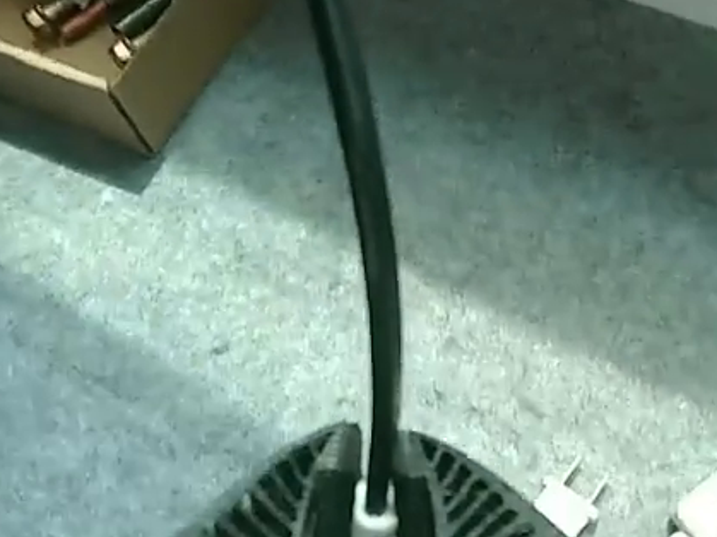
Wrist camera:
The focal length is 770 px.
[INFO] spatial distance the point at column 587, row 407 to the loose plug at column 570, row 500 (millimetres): 41
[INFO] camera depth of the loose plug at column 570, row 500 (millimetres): 273
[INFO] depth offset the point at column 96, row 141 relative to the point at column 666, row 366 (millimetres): 104
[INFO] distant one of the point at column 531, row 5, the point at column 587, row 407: point at column 531, row 5
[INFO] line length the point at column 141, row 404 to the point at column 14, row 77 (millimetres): 174
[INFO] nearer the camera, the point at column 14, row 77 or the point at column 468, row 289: point at column 468, row 289
